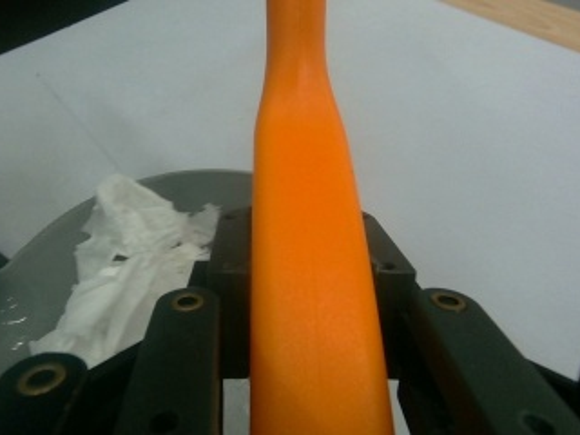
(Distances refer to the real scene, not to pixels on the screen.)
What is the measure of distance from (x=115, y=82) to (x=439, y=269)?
0.824ft

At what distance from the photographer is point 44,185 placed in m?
0.23

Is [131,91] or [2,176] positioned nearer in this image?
[2,176]

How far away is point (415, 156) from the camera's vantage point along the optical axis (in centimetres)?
23.7

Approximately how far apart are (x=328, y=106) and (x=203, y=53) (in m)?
0.23

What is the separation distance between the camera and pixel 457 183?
22.6cm

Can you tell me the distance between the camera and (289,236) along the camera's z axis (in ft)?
0.26

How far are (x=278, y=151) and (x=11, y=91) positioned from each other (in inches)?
11.31

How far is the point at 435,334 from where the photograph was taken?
66 millimetres

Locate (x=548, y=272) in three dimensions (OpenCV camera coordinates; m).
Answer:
(0.121, 0.026, 0.195)

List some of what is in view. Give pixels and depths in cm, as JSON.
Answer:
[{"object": "long orange plastic handle", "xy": [309, 225], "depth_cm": 8.1}]

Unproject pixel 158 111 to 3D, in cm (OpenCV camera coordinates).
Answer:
(-9.0, -7.2, 26.2)

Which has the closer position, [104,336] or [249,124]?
[104,336]

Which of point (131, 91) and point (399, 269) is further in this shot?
point (131, 91)

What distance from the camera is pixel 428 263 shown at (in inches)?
7.75

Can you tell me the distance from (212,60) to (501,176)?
21.0 cm

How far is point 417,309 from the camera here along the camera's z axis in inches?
2.89

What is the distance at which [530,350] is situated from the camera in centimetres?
17.4
